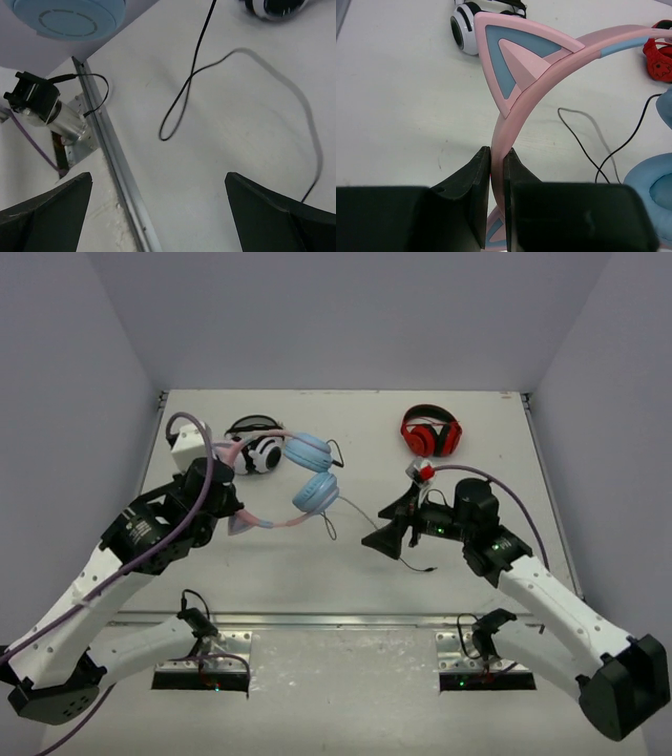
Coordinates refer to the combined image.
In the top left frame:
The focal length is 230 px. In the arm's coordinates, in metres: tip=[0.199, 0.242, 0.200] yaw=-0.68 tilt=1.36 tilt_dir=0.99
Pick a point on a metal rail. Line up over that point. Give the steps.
Metal rail: pixel (118, 189)
Spot straight below the gripper: (224, 220)
Gap right in the image ≈ -0.186 m
Gap up in the image ≈ 0.069 m
Image right, in the arm's axes = (cos(yaw), sin(yaw)) = (cos(-0.68), sin(-0.68)) = (0.778, -0.629)
Image up, in the arm's axes = (-sin(yaw), cos(yaw)) = (0.629, 0.778)
Move = gap right * image right + gap up * image up = -0.186 * (0.778, -0.629) + 0.069 * (0.629, 0.778) = (-0.101, 0.171) m
Goal = tip + move = (0.199, 0.242) + (-0.101, 0.171) = (0.098, 0.413) m
Length of the move = sqrt((-0.101)^2 + 0.171^2) = 0.199 m
Lined up already (within 0.02 m)? 0.199 >= 0.02, so no
